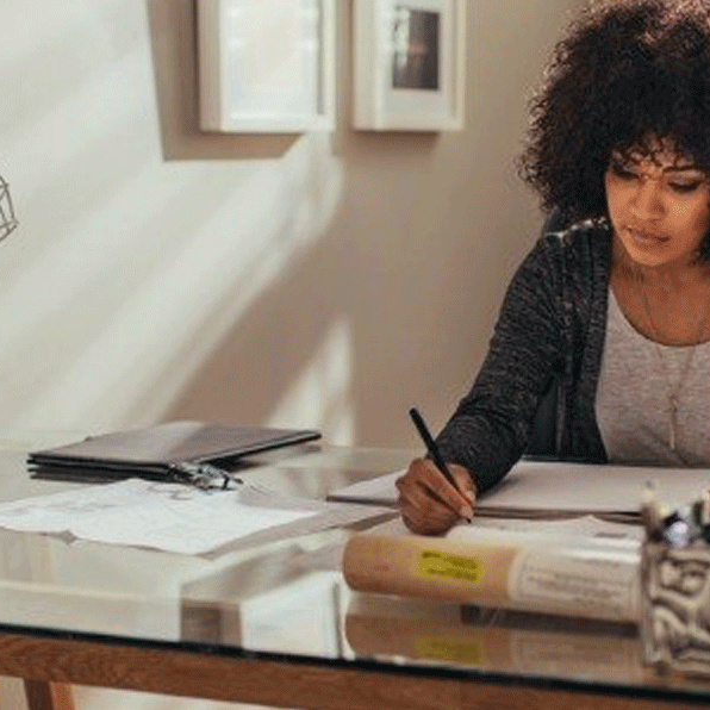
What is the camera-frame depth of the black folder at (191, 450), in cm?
243.8
